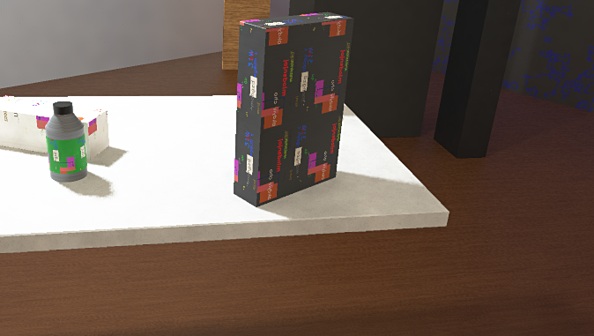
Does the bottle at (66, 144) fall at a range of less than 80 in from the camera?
yes

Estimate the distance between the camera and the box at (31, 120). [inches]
Around 38.8 in.

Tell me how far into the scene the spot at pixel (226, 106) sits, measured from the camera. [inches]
Its depth is about 51.5 in.

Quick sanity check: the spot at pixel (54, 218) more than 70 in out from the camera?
no

